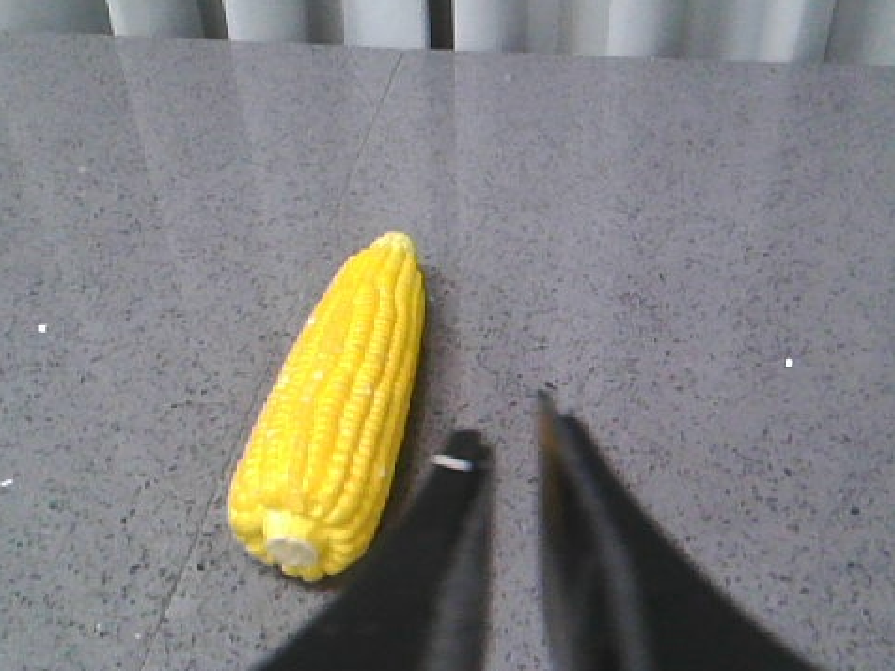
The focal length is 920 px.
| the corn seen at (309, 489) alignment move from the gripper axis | left: 6.5 centimetres, down: 10.6 centimetres |
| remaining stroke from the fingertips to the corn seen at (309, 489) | 15.0 centimetres |
